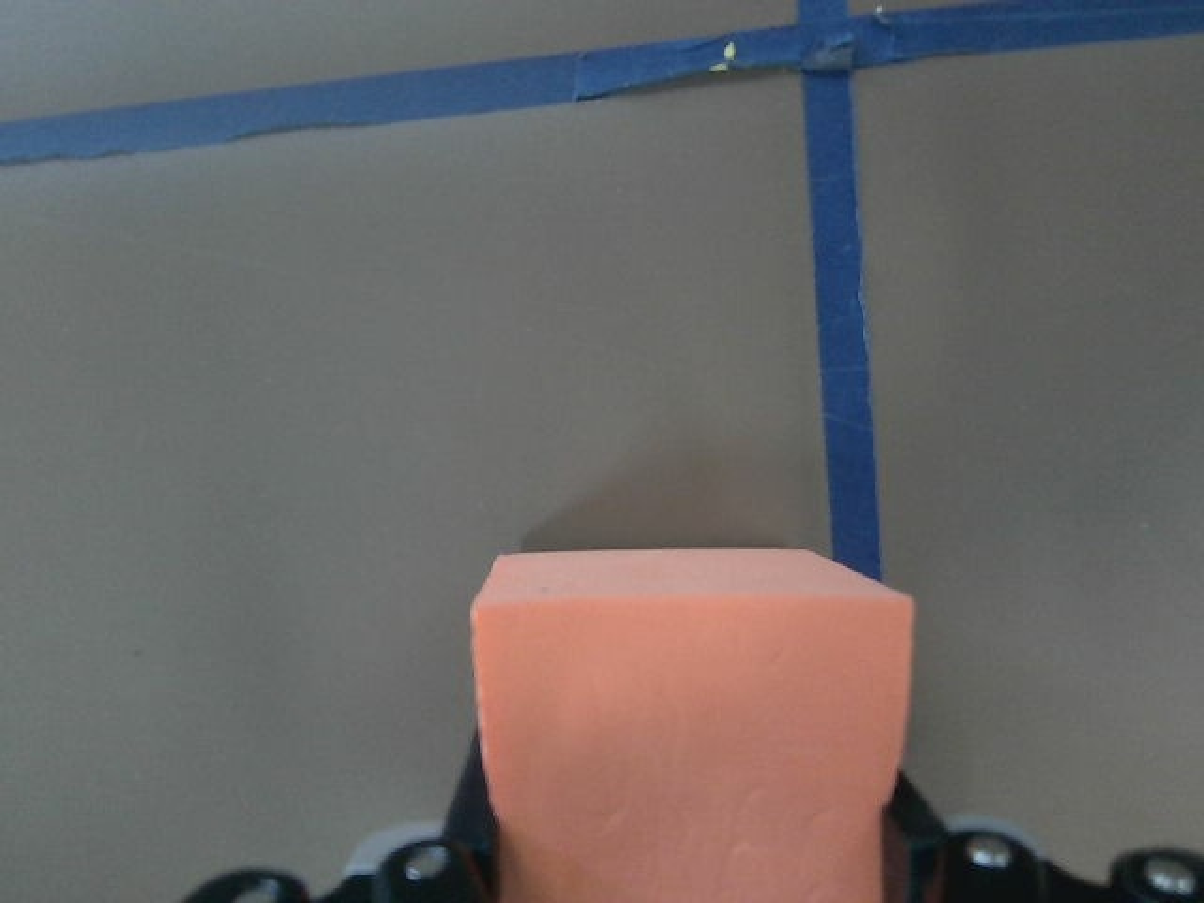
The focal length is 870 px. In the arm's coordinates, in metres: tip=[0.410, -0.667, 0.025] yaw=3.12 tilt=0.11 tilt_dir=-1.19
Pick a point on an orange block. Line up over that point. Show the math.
Orange block: pixel (691, 710)
Where the gripper would land: (671, 768)
Error right in the image ≈ 0.003 m
Error up in the image ≈ 0.023 m
Image right, in the arm's axes = (cos(yaw), sin(yaw)) = (cos(3.12), sin(3.12)) = (-1.000, 0.022)
Image up, in the arm's axes = (-sin(yaw), cos(yaw)) = (-0.022, -1.000)
Move = error right · image right + error up · image up = 0.003 · (-1.000, 0.022) + 0.023 · (-0.022, -1.000) = (-0.004, -0.023) m
Target = tip + move = (0.410, -0.667) + (-0.004, -0.023) = (0.406, -0.690) m
Distance to move = √((-0.004)² + (-0.023)²) = 0.023 m
Lined up before the move (within 0.02 m)? 0.023 ≥ 0.02, so no
